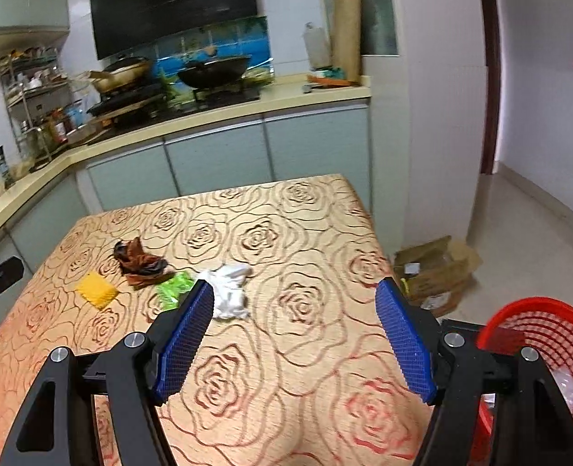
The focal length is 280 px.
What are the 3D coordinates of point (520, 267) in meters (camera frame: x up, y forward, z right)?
(-0.193, 1.017, 1.126)

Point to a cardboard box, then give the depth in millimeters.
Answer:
(436, 270), 866 millimeters

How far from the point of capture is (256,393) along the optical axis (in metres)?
0.223

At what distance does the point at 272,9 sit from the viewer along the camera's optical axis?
1.083 meters

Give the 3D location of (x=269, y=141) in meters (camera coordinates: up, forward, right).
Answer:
(0.315, 0.941, -0.060)

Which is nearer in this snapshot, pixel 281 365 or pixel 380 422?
pixel 380 422

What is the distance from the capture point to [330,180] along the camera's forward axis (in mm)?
535

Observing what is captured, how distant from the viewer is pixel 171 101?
1224 mm

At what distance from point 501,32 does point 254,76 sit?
1800 mm

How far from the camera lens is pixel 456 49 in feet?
1.850

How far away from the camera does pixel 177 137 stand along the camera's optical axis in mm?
894

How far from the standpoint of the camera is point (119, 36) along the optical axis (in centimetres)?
94.7

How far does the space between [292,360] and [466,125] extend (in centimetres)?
84.1

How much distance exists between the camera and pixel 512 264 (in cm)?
105.4

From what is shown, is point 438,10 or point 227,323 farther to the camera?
point 438,10

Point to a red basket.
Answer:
(548, 362)

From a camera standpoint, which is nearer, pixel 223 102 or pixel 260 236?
pixel 260 236

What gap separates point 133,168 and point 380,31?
970mm

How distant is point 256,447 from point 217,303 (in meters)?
0.152

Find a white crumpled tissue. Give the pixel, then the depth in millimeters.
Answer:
[228,286], 314 millimeters
